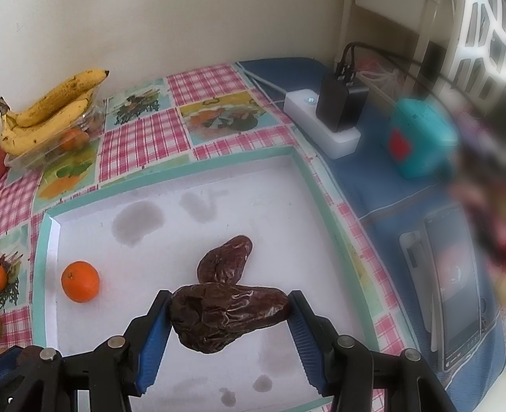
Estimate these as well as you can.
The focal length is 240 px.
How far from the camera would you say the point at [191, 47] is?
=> 385 millimetres
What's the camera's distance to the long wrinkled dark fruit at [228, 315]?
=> 94 millimetres
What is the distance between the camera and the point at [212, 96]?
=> 361 millimetres
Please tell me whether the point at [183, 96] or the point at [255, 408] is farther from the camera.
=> the point at [183, 96]
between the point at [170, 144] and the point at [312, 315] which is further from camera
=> the point at [170, 144]
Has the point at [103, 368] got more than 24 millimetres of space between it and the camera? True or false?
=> true
